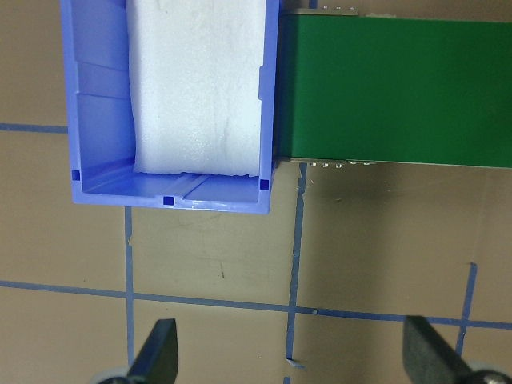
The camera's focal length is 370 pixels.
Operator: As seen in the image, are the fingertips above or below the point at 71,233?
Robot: below
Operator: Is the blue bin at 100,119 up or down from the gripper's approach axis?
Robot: up
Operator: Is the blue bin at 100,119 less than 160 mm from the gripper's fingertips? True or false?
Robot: false
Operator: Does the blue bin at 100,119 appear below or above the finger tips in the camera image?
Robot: above
